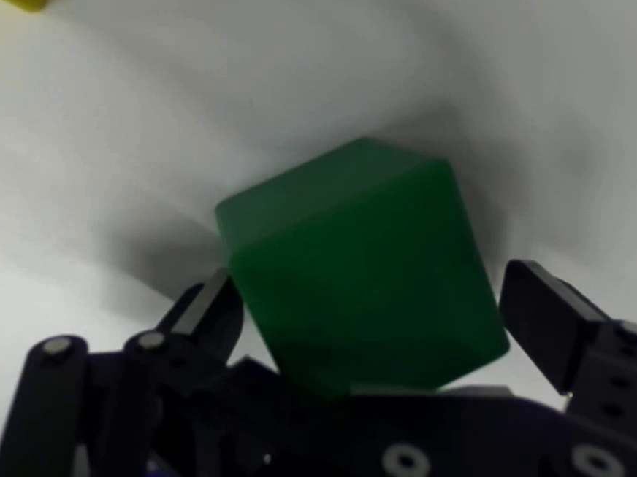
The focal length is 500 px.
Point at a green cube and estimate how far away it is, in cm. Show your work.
Position in the image: (356, 268)
Edge pixels: (250, 312), (473, 239)
Apparent span = √((473 − 250)² + (312 − 239)²) = 235 px
Real span ≈ 5.7 cm
Depth = focal length × real span ÷ apparent span = 500 × 5.7 ÷ 235 = 12.1 cm
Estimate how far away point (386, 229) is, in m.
0.118
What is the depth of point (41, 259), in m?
0.142
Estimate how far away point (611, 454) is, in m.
0.070
